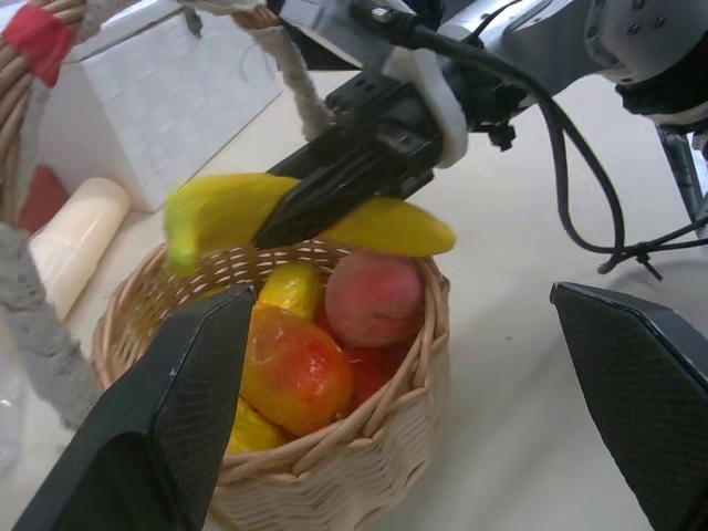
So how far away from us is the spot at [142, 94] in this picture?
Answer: 48.1 cm
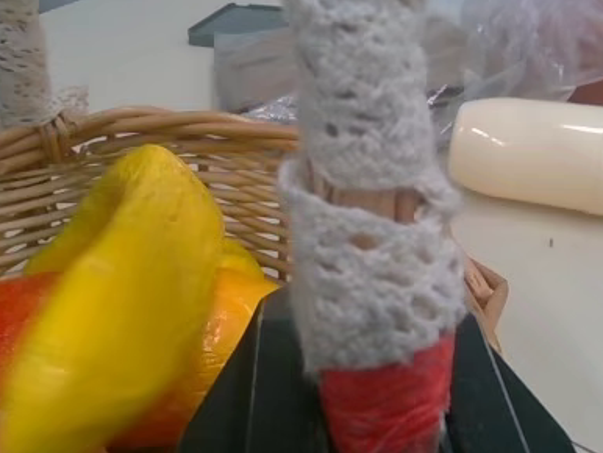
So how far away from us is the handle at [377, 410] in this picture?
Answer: 5.8 cm
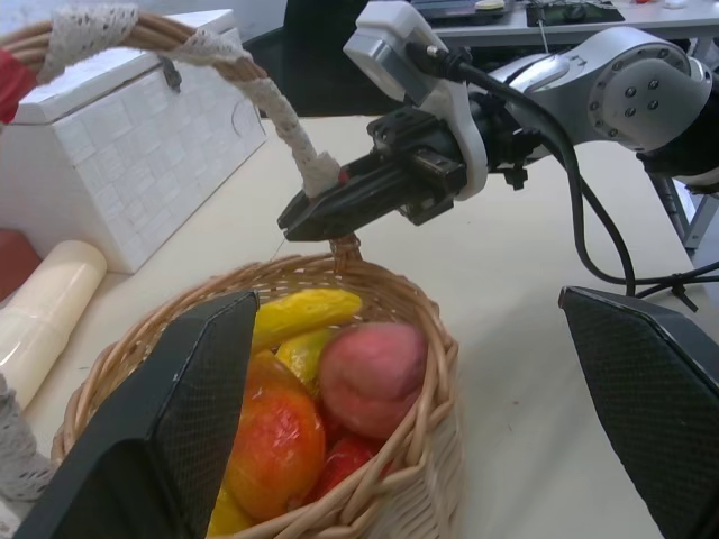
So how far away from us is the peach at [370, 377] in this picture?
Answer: 21.8 cm
